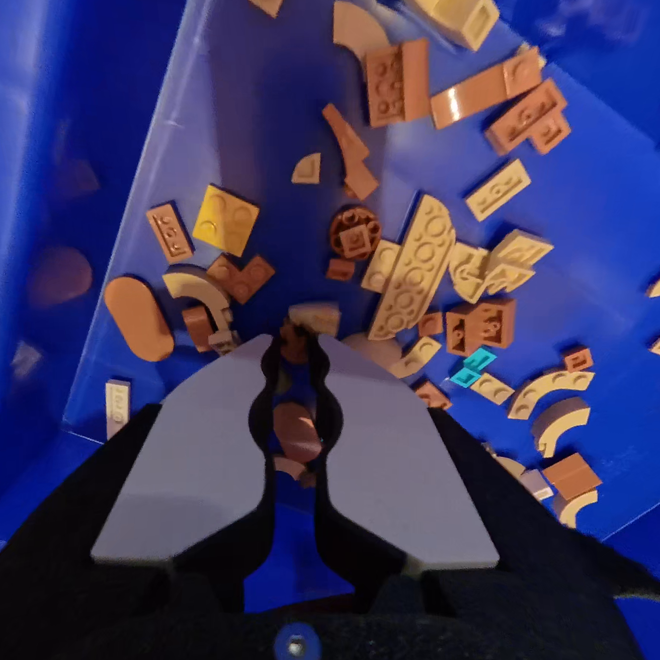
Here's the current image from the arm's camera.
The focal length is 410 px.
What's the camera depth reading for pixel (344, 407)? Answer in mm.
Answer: 94 millimeters
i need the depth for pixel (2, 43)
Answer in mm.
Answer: 65 millimeters
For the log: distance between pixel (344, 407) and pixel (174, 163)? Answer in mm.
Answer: 84 millimeters
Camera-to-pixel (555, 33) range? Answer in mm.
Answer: 105 millimeters
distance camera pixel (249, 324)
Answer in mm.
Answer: 142 millimeters
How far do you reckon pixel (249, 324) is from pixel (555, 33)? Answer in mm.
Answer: 110 millimeters
